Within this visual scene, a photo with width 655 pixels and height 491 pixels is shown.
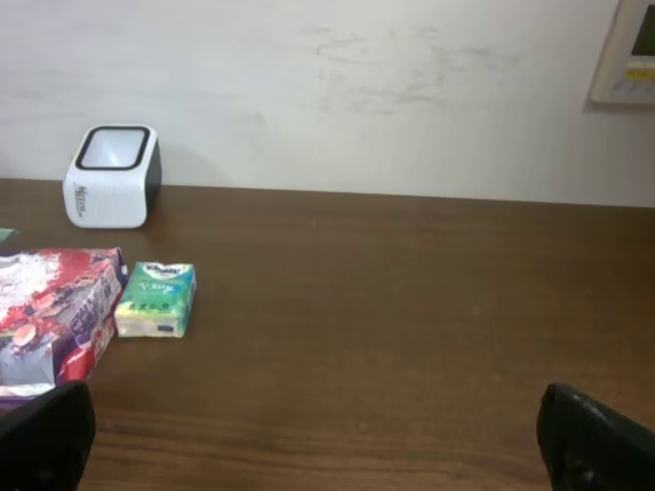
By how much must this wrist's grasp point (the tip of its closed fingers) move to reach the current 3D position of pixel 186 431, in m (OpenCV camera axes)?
(-0.087, 0.085, 0.185)

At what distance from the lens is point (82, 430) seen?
9.0cm

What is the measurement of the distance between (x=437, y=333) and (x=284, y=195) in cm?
31.8

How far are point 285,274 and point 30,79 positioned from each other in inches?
17.35

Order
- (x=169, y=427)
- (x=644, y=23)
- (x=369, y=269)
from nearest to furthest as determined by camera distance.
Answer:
(x=169, y=427) → (x=369, y=269) → (x=644, y=23)

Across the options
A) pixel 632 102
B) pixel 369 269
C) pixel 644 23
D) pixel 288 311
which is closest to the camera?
pixel 288 311

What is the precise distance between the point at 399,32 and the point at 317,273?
0.32m

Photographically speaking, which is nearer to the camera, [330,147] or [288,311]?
[288,311]

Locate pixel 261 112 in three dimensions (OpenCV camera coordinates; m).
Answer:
(-0.088, -0.177, 0.586)

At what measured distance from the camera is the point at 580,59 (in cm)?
55.9

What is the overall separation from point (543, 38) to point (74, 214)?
0.60 meters

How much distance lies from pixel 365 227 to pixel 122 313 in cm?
30.5

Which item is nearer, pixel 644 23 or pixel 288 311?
pixel 288 311

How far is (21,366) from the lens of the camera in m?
0.26

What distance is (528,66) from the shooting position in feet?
1.84

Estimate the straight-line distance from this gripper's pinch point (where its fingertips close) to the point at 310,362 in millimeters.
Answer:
253

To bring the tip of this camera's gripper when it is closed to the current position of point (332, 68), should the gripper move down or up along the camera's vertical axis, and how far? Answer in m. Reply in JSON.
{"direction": "up", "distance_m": 0.258}

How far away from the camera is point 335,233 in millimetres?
529

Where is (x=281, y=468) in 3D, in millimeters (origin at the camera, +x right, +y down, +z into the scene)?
(-27, 133, 263)

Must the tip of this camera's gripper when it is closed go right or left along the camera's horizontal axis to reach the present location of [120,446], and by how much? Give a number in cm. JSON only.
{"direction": "left", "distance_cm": 12.4}

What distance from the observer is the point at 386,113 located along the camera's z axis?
23.15 inches

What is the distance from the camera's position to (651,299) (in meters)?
0.45

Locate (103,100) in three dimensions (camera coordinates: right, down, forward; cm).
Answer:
(-29.8, -19.3, 57.4)

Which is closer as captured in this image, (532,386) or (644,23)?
(532,386)

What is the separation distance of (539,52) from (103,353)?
0.58 meters

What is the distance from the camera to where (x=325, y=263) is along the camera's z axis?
468 mm

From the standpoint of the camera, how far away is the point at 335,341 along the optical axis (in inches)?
14.33
